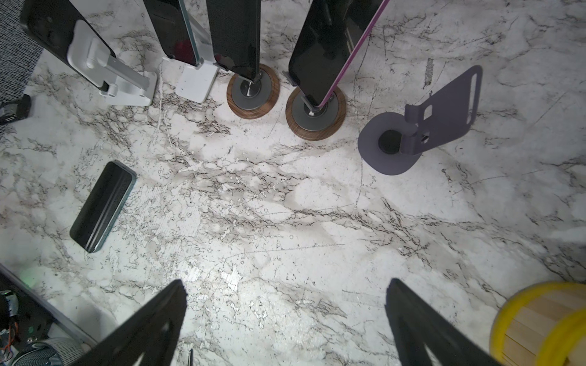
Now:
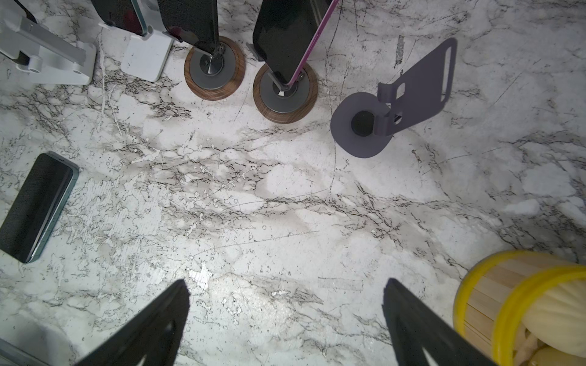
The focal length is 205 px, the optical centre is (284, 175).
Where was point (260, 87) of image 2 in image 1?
[292, 108]
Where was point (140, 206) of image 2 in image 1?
[183, 210]
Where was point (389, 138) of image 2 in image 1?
[417, 157]
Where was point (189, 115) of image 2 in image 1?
[228, 132]
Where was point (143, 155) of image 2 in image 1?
[188, 165]
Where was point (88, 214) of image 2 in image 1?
[141, 215]
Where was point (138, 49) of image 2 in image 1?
[190, 76]
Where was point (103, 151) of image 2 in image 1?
[157, 161]
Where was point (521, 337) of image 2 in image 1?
out of view
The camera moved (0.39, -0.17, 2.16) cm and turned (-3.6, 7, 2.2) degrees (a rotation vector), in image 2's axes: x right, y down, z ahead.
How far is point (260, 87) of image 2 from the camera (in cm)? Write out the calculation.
Same point in image 1: (292, 108)
Lens distortion: small, but non-square pixels can throw off triangulation
Depth ≈ 29.2 cm
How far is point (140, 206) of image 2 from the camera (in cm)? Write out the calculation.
Same point in image 1: (183, 210)
Lens distortion: small
Without the rotation = (183, 210) rotated by (3.6, -7, -2.2) degrees = (152, 203)
Shift in x = 152 − 140 = 12 px
Pixels from centre = 152 − 284 = -132 px
Depth = (focal length × move right − pixels from centre × move ahead) / shift = (205 × 0.39 − (-132) × 2.16) / 12 = (79.95 − (-285.12)) / 12 = 365.07 / 12 = 30.4 cm
